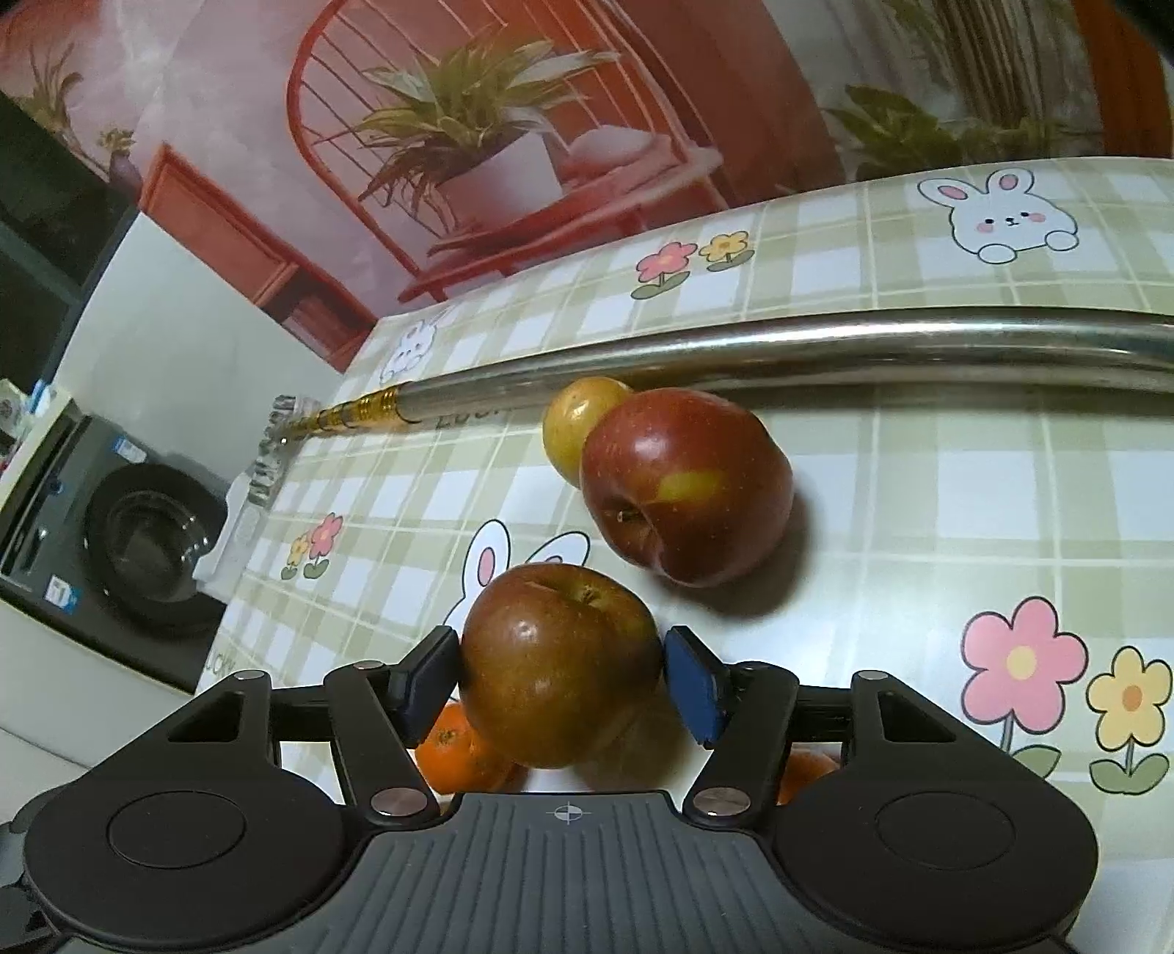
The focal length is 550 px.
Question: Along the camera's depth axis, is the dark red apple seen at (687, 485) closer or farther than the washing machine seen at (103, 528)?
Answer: closer

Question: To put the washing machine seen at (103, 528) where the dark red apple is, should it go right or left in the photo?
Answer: right

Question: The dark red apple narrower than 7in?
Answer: yes

